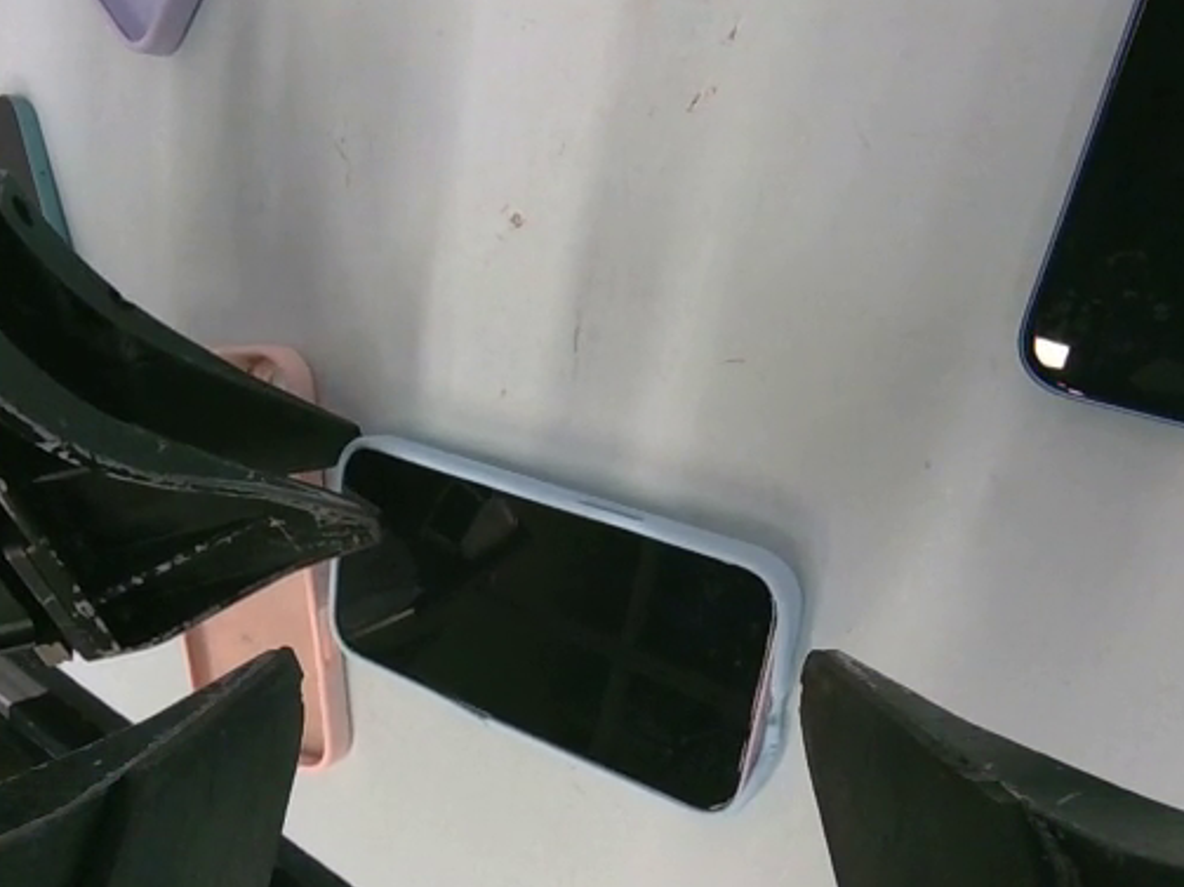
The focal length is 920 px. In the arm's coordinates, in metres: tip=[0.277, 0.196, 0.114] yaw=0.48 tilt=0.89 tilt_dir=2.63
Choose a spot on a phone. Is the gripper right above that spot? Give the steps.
Phone: at (624, 636)
Spot straight below the gripper: (764, 574)
Offset right in the picture ≈ -0.038 m
Offset up in the picture ≈ -0.021 m
Picture right, in the arm's axes = (cos(yaw), sin(yaw)) = (cos(0.48), sin(0.48)) = (0.887, 0.462)
Picture up, in the arm's axes = (-sin(yaw), cos(yaw)) = (-0.462, 0.887)
Move = offset right * picture right + offset up * picture up = -0.038 * (0.887, 0.462) + (-0.021) * (-0.462, 0.887) = (-0.024, -0.036) m
Target = tip + move = (0.277, 0.196) + (-0.024, -0.036) = (0.253, 0.160) m
Distance to move = sqrt((-0.024)^2 + (-0.036)^2) = 0.043 m
Lined up (within 0.02 m)? 0.043 >= 0.02, so no
